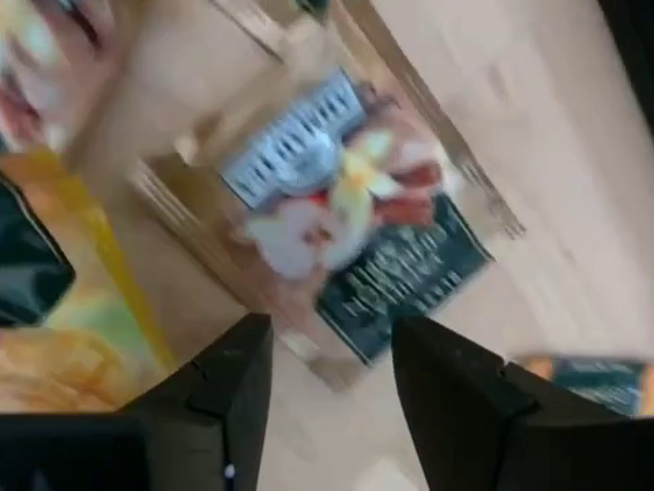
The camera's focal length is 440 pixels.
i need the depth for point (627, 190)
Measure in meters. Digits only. 0.130
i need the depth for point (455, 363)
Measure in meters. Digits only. 0.076
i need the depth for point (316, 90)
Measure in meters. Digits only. 0.090
